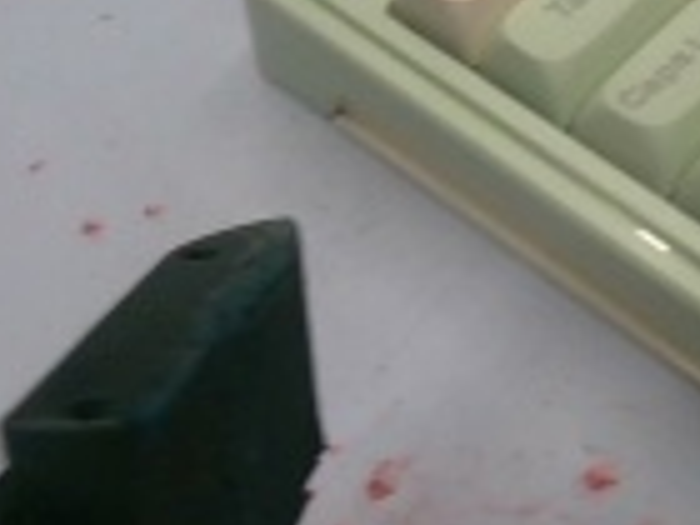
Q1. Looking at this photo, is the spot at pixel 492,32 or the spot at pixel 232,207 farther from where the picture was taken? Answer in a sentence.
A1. Looking at the spot at pixel 492,32 and the spot at pixel 232,207, the one further back is the spot at pixel 232,207.

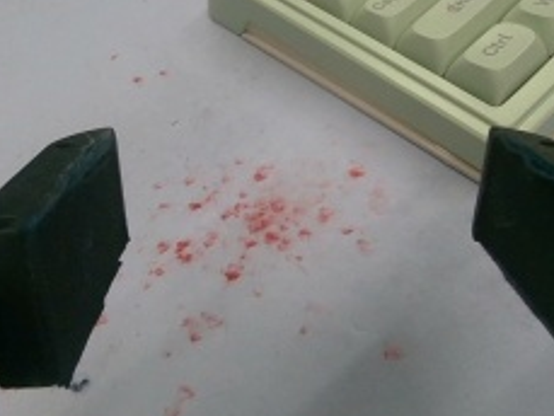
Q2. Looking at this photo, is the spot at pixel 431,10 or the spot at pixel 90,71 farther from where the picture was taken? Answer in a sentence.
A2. Looking at the spot at pixel 431,10 and the spot at pixel 90,71, the one further back is the spot at pixel 90,71.

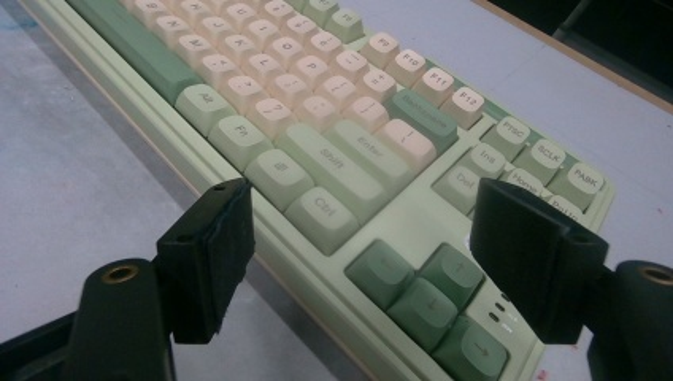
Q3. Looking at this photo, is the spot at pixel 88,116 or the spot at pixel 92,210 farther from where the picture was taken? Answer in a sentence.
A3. Looking at the spot at pixel 88,116 and the spot at pixel 92,210, the one further back is the spot at pixel 88,116.

